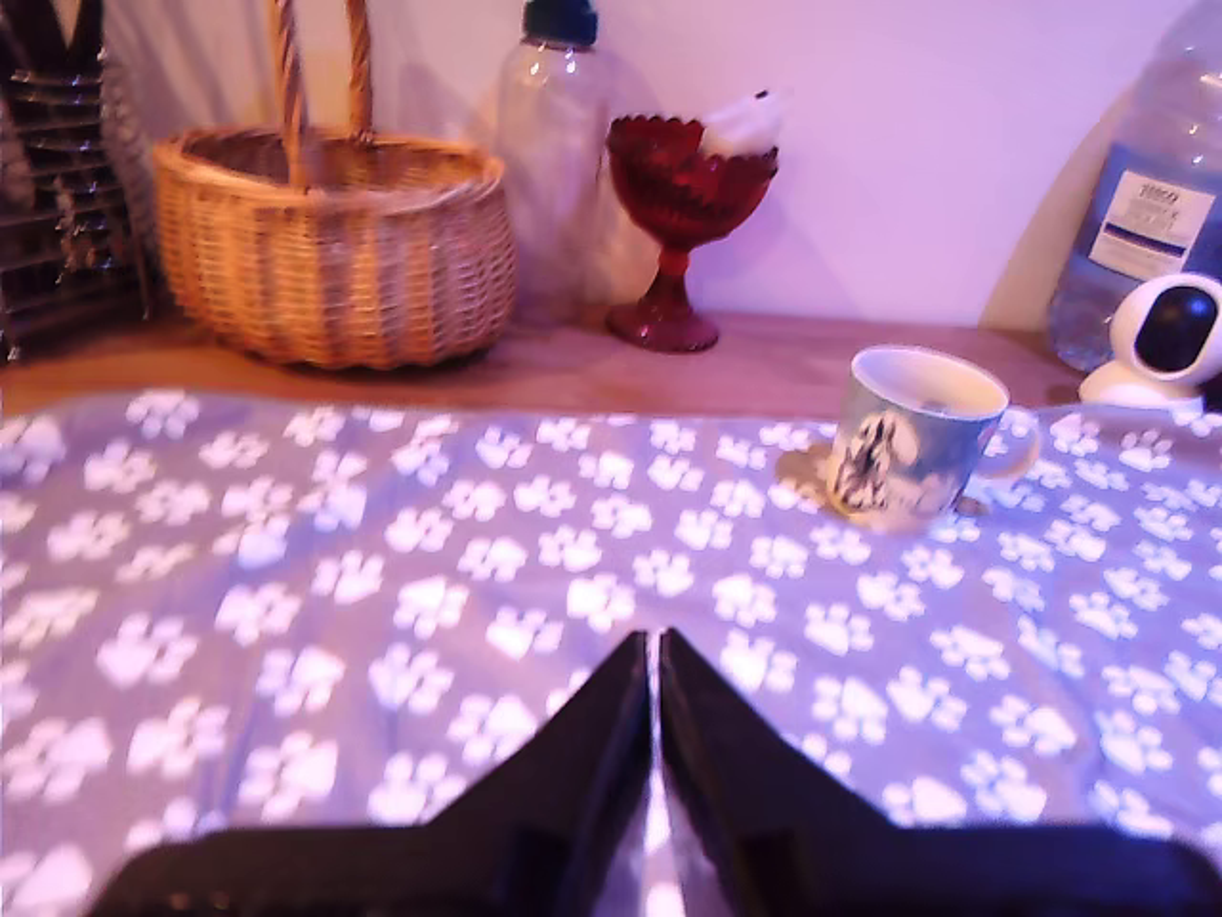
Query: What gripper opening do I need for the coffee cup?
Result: The coffee cup: about 7.4 centimetres.
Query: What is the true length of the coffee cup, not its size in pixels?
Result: I'd say 10.8 centimetres.
